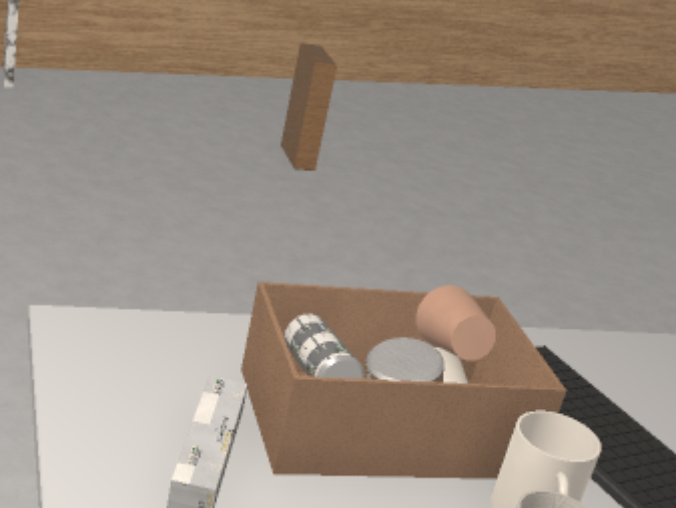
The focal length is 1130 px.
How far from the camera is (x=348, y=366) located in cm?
118.7

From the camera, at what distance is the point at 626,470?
1.285 m

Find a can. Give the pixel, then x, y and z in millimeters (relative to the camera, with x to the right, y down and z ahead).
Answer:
(319,350), at (-20, 104, 1208)

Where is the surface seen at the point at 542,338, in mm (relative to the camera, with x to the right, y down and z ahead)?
(280, 117, 1573)

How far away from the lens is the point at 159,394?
4.121 ft

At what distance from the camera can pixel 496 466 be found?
123.8 cm

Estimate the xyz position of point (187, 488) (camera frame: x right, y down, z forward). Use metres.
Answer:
(-0.144, 0.225, 1.064)

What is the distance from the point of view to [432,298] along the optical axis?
1.299 metres

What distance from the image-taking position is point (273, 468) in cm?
116.8

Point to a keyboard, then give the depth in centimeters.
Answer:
(642, 466), 130.0 centimeters

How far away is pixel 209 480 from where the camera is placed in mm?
1071

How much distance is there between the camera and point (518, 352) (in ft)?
4.293
